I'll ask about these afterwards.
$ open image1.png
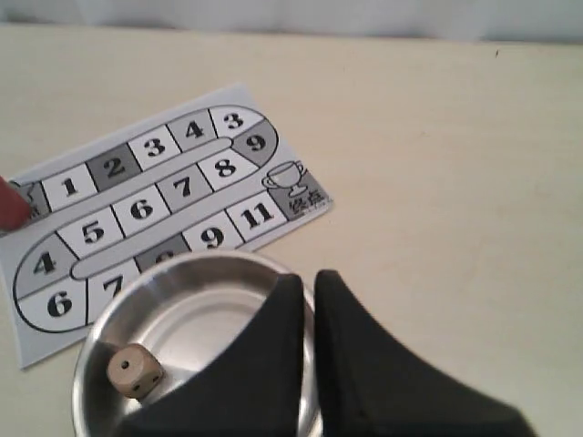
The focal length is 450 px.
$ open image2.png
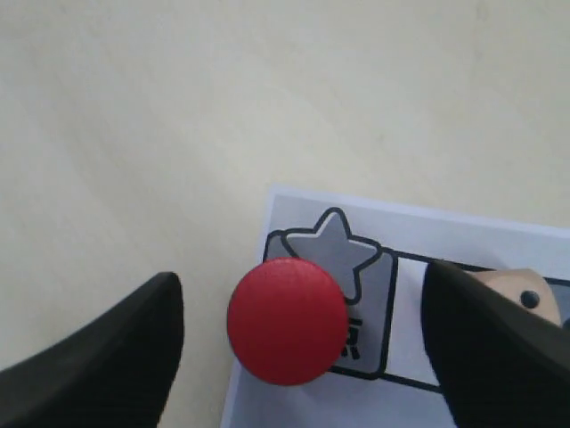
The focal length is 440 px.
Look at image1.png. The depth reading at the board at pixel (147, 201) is 44.5 cm.
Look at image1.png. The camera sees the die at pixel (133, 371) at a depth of 32.2 cm.
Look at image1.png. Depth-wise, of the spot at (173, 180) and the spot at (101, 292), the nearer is the spot at (101, 292).
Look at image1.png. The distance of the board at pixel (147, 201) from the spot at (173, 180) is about 3.4 cm.
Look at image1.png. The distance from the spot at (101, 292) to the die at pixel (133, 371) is 9.6 cm.
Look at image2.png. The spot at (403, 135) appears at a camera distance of 18.8 cm.
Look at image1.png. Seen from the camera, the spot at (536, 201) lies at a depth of 42.3 cm.
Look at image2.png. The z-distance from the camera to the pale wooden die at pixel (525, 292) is 14.0 cm.
